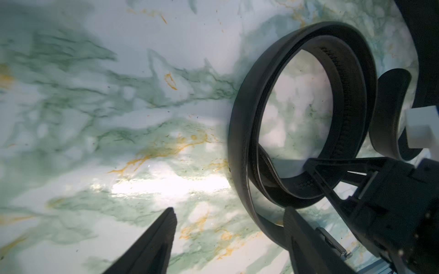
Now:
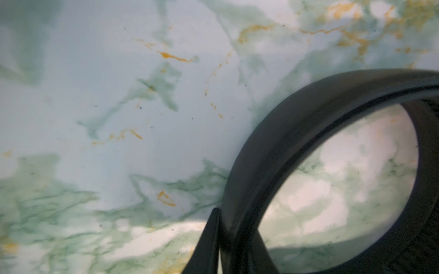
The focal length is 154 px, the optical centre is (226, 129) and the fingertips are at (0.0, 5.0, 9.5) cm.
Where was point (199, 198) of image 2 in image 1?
[195, 89]
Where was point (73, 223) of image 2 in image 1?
[83, 76]
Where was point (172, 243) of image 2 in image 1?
[164, 124]
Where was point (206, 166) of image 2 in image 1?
[205, 65]
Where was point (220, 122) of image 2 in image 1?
[221, 36]
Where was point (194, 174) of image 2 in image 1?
[196, 68]
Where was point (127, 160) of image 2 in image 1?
[150, 36]
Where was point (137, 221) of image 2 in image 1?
[142, 93]
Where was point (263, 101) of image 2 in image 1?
[248, 32]
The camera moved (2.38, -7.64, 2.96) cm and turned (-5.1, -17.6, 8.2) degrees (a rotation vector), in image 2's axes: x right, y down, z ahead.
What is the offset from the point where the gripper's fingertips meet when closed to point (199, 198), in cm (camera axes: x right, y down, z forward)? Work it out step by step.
Same point in image 1: (195, 89)
Lens distortion: small
With the camera's turn undone = (195, 89) rotated by (5.1, 17.6, -8.2) degrees = (236, 76)
Parallax in y = 76 - 198 = -122 px
Pixels from centre = 76 - 129 = -53 px
Depth = (focal length · move down - pixels from centre · move ahead) / parallax = (154 · (-7.64) - (-53) · 2.96) / (-122) = (-1176.56 - (-156.88)) / (-122) = -1019.68 / (-122) = 8.4 cm
Right of the camera ≈ -1.5 cm
Down from the camera ≈ 3.5 cm
Offset = (right, down, depth) - fingertips = (-1.5, 3.5, 8.4) - (0.0, 5.0, 9.5) = (-1.5, -1.5, -1.1) cm
Between the fingers? no
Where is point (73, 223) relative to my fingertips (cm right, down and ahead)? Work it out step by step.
Same point in image 1: (83, 76)
Lens distortion: small
With the camera's turn undone = (83, 76) rotated by (5.1, 17.6, -8.2) degrees = (145, 87)
Parallax in y = 87 - 223 = -136 px
Pixels from centre = 87 - 129 = -42 px
Depth = (focal length · move down - pixels from centre · move ahead) / parallax = (154 · (-7.64) - (-42) · 2.96) / (-136) = (-1176.56 - (-124.32)) / (-136) = -1052.24 / (-136) = 7.7 cm
Right of the camera ≈ -7.7 cm
Down from the camera ≈ 4.4 cm
Offset = (right, down, depth) - fingertips = (-7.7, 4.4, 7.7) - (0.0, 5.0, 9.5) = (-7.7, -0.6, -1.8) cm
Between the fingers? no
